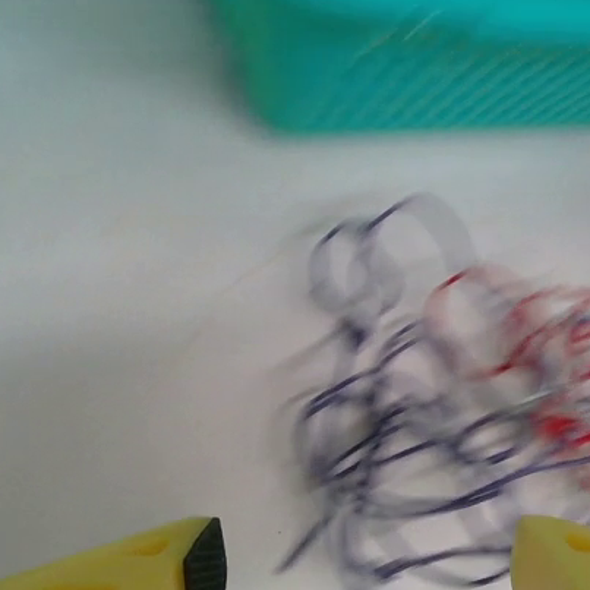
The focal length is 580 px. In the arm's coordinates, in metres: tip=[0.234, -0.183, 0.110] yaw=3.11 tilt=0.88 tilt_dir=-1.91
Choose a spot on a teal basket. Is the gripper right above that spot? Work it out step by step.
Teal basket: pixel (335, 54)
Going straight down, the gripper lands at: (259, 553)
Offset right in the image ≈ 0.001 m
Offset up in the image ≈ 0.134 m
Image right, in the arm's axes = (cos(yaw), sin(yaw)) = (cos(3.11), sin(3.11)) = (-1.000, 0.032)
Image up, in the arm's axes = (-sin(yaw), cos(yaw)) = (-0.032, -1.000)
Move = offset right × image right + offset up × image up = 0.001 × (-1.000, 0.032) + 0.134 × (-0.032, -1.000) = (-0.005, -0.134) m
Target = tip + move = (0.234, -0.183) + (-0.005, -0.134) = (0.229, -0.317) m
Length of the move = √((-0.005)² + (-0.134)²) = 0.134 m
Lined up (within 0.02 m)? 0.134 ≥ 0.02, so no
